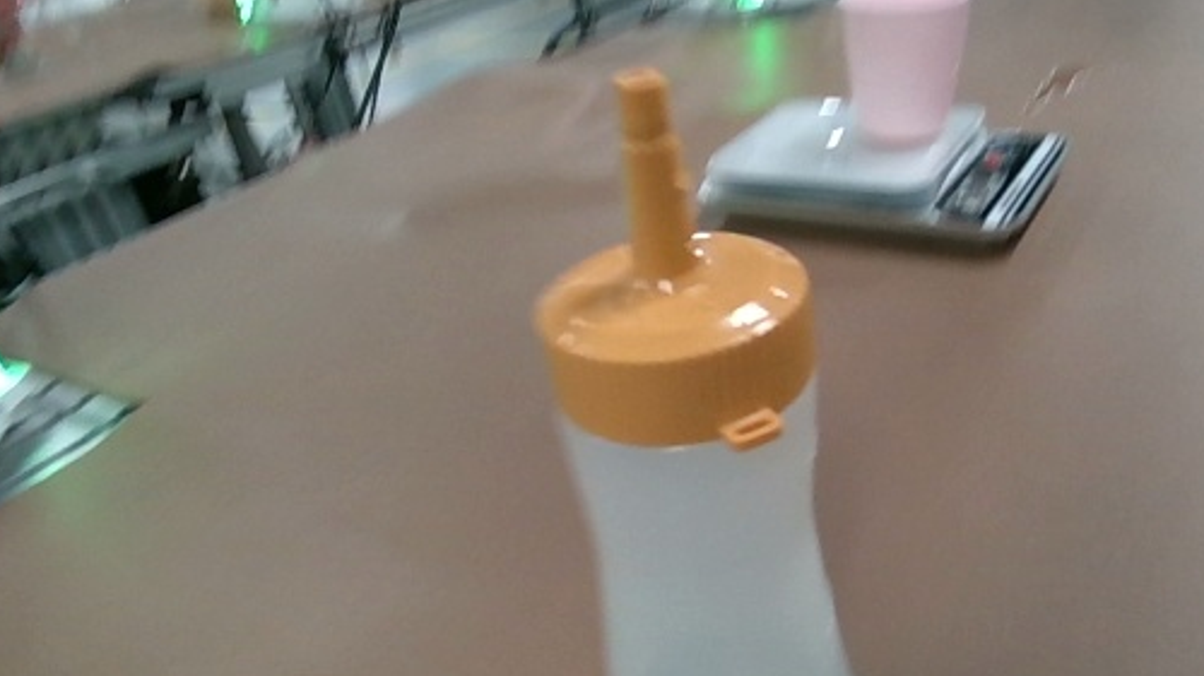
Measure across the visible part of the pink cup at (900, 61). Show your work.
True span ≈ 6.4 cm
Opposite edges: (848, 61), (959, 61)
Span in the image = 959 - 848 = 111 px
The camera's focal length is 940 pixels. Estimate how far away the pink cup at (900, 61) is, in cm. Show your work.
Distance = focal length · true span / span in the image = 940 · 6.4 / 111 = 54.2 cm
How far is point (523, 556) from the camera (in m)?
0.355
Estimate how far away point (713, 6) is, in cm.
111.3
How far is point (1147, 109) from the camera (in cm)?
67.3
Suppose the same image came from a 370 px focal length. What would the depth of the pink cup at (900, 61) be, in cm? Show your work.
Distance = focal length · true span / span in the image = 370 · 6.4 / 111 = 21.3 cm
